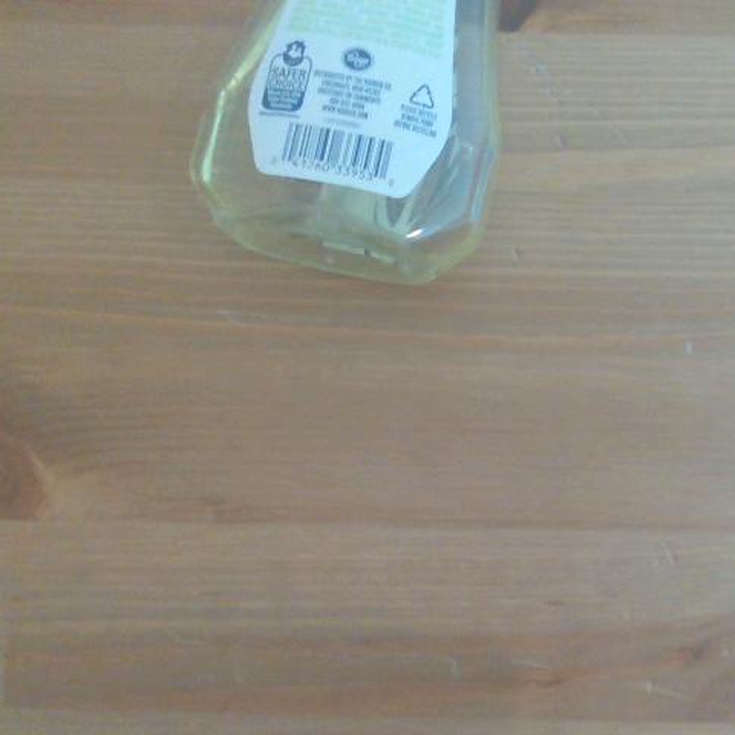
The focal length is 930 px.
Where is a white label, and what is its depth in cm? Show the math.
Location: (352, 88)
Opposite edges: (250, 98), (452, 98)
Size in the image = 452 − 250 = 202 px
Actual size ≈ 5.9 cm
Distance = focal length × actual size / size in the image = 930 × 5.9 / 202 = 27.2 cm
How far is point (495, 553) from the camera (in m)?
0.287
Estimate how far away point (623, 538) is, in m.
0.288
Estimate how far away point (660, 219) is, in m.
0.308
